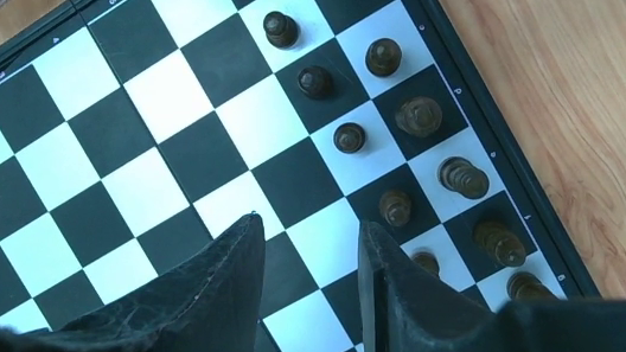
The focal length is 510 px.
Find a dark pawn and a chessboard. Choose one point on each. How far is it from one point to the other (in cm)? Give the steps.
Dark pawn: at (384, 57), depth ≈ 22.9 cm
Chessboard: at (248, 81), depth ≈ 25.6 cm
Gap in the image plane ≈ 6.6 cm
Depth gap = 25.6 - 22.9 = 2.7 cm
Straight-line distance = √(gap in the image plane² + depth gap²) = √(6.6² + 2.7²) = 7.1 cm
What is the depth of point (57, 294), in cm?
27.7
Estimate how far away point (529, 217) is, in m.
0.251
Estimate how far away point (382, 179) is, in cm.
25.5
